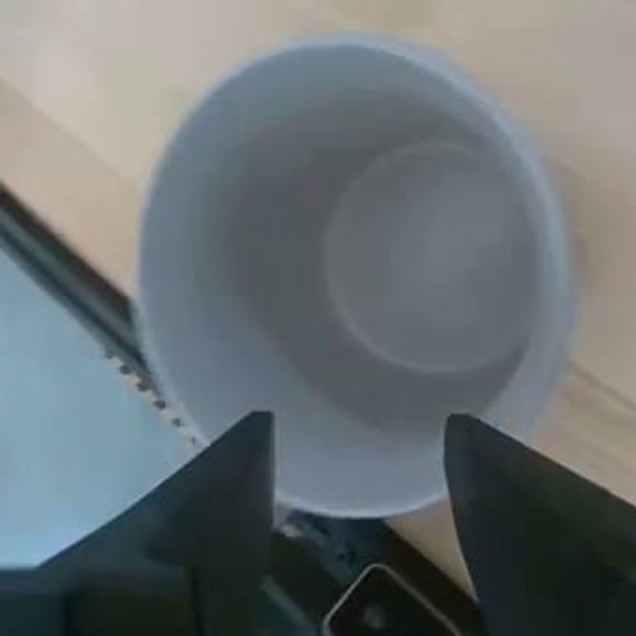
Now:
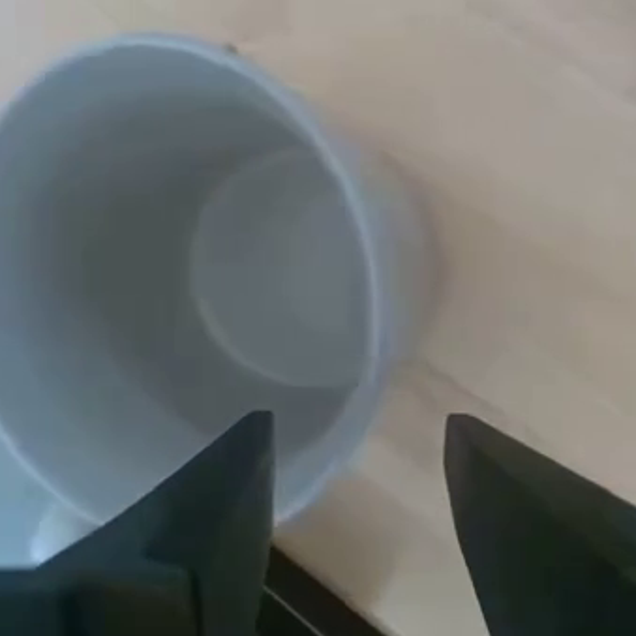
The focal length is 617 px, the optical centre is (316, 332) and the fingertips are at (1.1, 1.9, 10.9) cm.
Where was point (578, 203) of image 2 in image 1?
out of view
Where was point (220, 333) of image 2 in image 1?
[352, 324]
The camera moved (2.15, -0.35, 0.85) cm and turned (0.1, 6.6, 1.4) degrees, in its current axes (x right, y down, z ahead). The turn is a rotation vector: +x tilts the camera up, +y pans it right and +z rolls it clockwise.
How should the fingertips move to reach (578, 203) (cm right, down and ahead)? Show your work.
Match in image 1: out of view, so can't triangulate
Estimated depth ≈ 17.8 cm
Right of the camera = (x − centre x) × depth ÷ focal length = (578 − 316) × 17.8 ÷ 617 = 7.6 cm
Down from the camera = (y − centre y) × depth ÷ focal length = (203 − 332) × 17.8 ÷ 617 = -3.7 cm
Offset = (right, down, depth) − fingertips = (7.6, -3.7, 17.8) − (1.1, 1.9, 10.9) = (6.5, -5.6, 6.9) cm
Is that point where the fingertips would close? no
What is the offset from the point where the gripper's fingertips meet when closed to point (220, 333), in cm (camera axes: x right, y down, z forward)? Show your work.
Match in image 1: (352, 324)
Lens distortion: small
Corrected for the turn = (352, 324) rotated by (-0.1, -6.6, -1.4) degrees = (281, 325)
Disparity in x = 281 − 220 = 61 px
Pixels from centre = 281 − 316 = -35 px
Depth = (focal length × move right − pixels from centre × move ahead) ÷ disparity = (617 × 2.15 − (-35) × 0.85) ÷ 61 = (1326.55 − (-29.75)) ÷ 61 = 1356.3 ÷ 61 = 22.2 cm
Right of the camera = (x − centre x) × depth ÷ focal length = (220 − 316) × 22.2 ÷ 617 = -3.5 cm
Down from the camera = (y − centre y) × depth ÷ focal length = (333 − 332) × 22.2 ÷ 617 = 0.0 cm
Offset = (right, down, depth) − fingertips = (-3.5, 0.0, 22.2) − (1.1, 1.9, 10.9) = (-4.6, -1.9, 11.3) cm
Is that point where the fingertips would close? no
